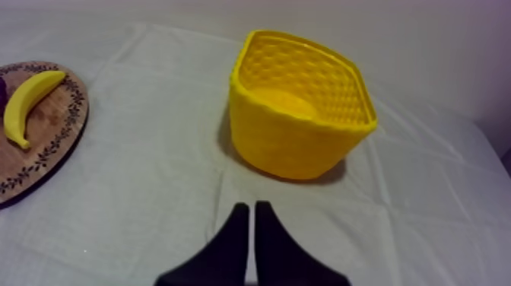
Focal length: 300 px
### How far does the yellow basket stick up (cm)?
10.5 centimetres

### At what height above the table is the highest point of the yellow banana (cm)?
3.2 centimetres

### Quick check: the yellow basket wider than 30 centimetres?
no

